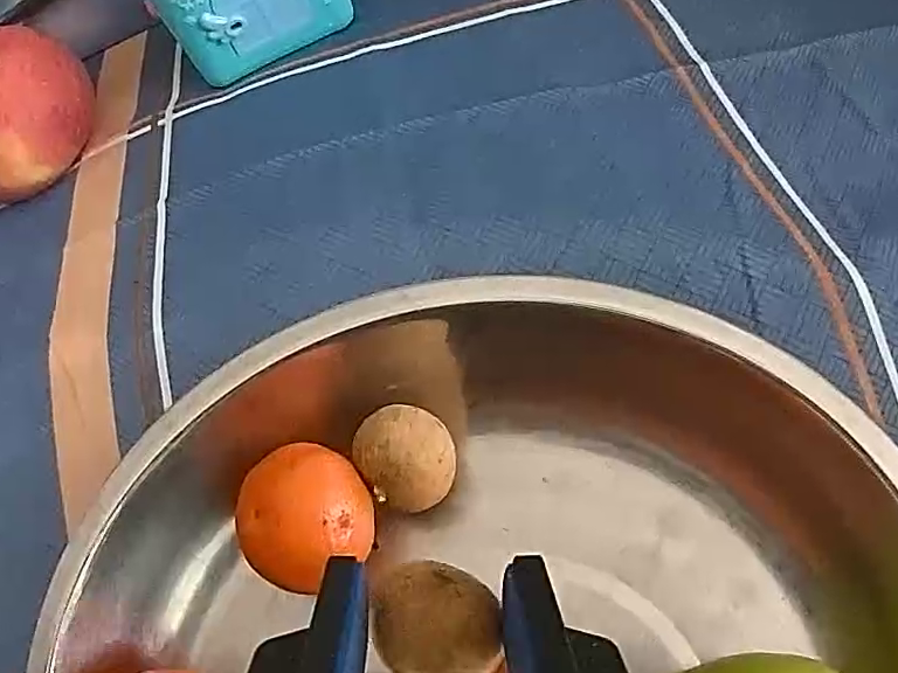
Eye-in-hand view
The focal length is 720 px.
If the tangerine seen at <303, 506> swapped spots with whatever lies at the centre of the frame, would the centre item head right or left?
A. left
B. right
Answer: A. left
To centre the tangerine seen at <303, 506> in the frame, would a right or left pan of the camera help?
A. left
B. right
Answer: A. left
